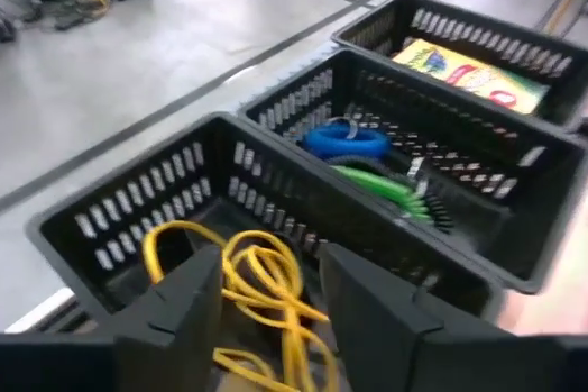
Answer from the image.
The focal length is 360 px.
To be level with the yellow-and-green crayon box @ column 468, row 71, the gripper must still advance 18.5 centimeters.
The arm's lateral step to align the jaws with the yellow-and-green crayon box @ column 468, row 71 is 15.7 centimeters right.
